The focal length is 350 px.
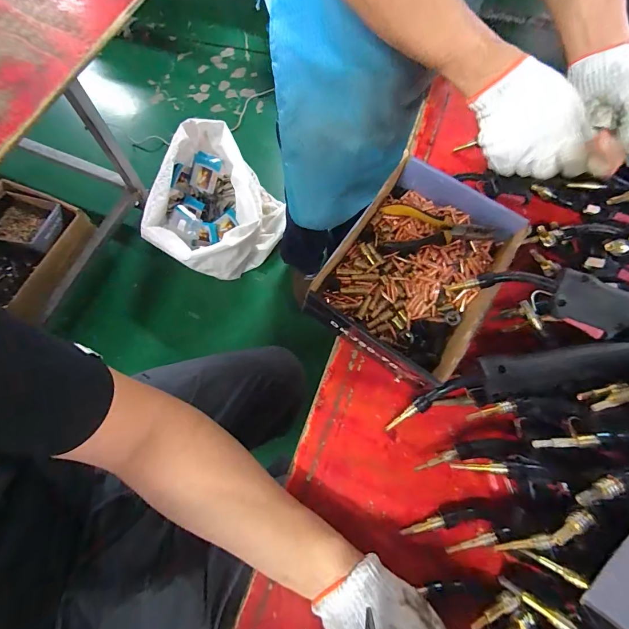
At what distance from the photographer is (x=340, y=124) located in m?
0.568

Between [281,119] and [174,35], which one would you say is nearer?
[281,119]

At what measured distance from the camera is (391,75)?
0.475m

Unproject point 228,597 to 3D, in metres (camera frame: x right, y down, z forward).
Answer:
(-0.091, 0.290, 0.377)

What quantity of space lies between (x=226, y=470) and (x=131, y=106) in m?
1.944

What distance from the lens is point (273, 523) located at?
34.5 centimetres

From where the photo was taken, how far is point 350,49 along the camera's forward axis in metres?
0.448

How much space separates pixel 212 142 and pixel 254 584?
119.7 centimetres

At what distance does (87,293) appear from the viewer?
1.186 m

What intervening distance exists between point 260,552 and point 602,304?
1.362 ft

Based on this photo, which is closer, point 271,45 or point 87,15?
point 271,45

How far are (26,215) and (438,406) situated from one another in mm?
1438

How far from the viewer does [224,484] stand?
1.119 ft

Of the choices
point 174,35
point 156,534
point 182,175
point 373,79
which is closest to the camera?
point 156,534

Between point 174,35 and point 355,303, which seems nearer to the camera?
point 355,303

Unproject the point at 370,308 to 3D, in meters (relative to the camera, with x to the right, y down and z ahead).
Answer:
(0.071, -0.010, 0.457)

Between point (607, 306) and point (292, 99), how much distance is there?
0.497 m

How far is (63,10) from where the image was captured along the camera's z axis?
0.578 meters

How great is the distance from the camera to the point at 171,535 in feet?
1.351

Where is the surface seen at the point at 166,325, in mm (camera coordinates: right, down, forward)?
(-537, 33, 1208)

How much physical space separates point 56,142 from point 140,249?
58.3 centimetres

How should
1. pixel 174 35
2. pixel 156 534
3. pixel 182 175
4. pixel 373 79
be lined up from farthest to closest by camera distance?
pixel 174 35
pixel 182 175
pixel 373 79
pixel 156 534

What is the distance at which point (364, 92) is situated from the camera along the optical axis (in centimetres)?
50.7
